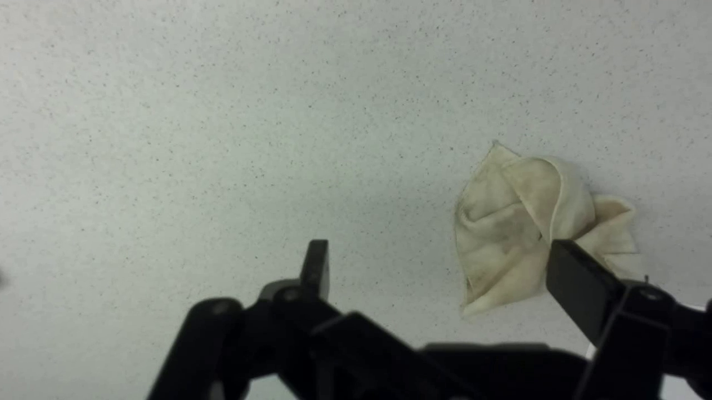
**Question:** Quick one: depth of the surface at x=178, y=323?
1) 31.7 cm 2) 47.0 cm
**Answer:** 2

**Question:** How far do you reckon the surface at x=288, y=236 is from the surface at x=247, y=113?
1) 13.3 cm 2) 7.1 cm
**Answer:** 1

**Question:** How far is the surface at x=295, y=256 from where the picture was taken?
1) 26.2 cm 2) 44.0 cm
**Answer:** 2

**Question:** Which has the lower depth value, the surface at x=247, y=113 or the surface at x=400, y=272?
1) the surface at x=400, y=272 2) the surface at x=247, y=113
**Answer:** 2

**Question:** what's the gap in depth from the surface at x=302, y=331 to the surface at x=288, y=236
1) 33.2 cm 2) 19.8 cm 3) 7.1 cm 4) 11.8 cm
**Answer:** 1

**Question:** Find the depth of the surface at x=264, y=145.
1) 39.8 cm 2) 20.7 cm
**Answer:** 1

